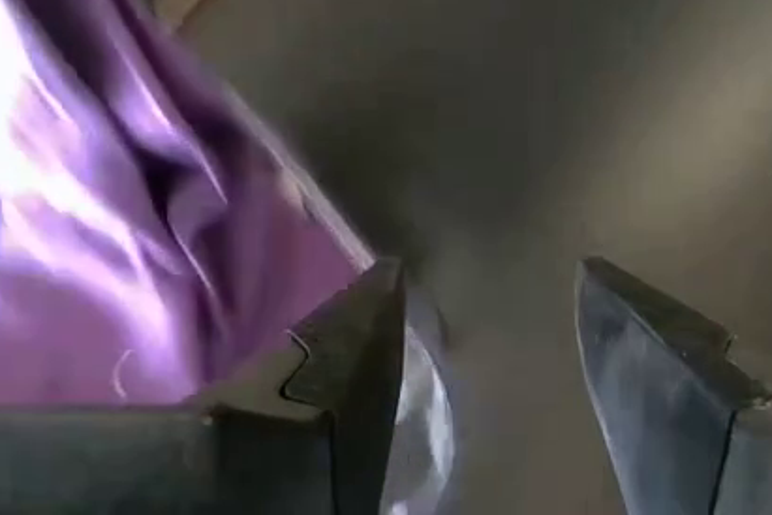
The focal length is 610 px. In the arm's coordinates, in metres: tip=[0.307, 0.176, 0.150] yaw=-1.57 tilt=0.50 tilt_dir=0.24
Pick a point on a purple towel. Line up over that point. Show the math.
Purple towel: at (139, 271)
Going straight down, the gripper lands at: (515, 276)
Offset right in the image ~ -0.112 m
Offset up in the image ~ 0.003 m
Image right, in the arm's axes = (cos(yaw), sin(yaw)) = (cos(-1.57), sin(-1.57)) = (0.001, -1.000)
Image up, in the arm's axes = (-sin(yaw), cos(yaw)) = (1.000, 0.001)
Move = offset right * image right + offset up * image up = -0.112 * (0.001, -1.000) + 0.003 * (1.000, 0.001) = (0.003, 0.112) m
Goal = tip + move = (0.307, 0.176) + (0.003, 0.112) = (0.310, 0.288) m
Length of the move = sqrt(0.003**2 + 0.112**2) = 0.112 m
Lined up before moving (within 0.02 m)? 0.112 >= 0.02, so no
